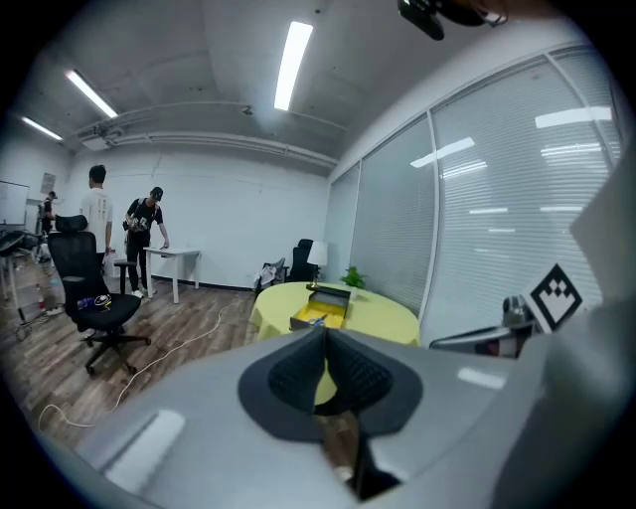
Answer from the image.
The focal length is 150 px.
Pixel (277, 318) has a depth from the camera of 0.62 metres.
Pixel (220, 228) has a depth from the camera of 2.51 metres.
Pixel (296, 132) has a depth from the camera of 2.50 metres.
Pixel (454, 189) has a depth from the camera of 0.73 metres.
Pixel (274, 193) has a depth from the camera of 2.79 metres.
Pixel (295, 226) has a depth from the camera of 2.96 metres.
